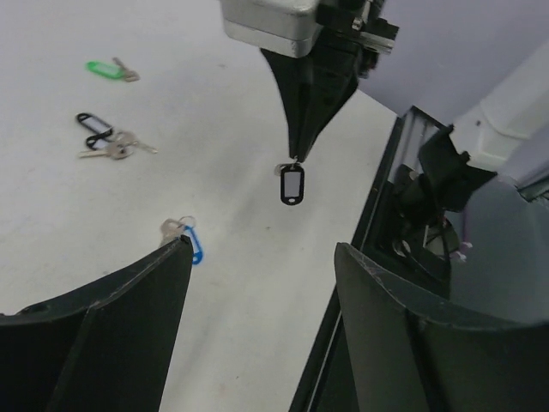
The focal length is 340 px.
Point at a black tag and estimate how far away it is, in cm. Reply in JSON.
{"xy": [292, 173], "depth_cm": 30.0}
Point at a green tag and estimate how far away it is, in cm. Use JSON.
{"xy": [107, 70], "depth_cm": 46.6}
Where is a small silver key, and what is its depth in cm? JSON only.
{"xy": [126, 137], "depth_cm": 41.8}
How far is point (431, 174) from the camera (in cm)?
43.9
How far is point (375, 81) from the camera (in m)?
0.71
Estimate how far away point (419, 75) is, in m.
0.67
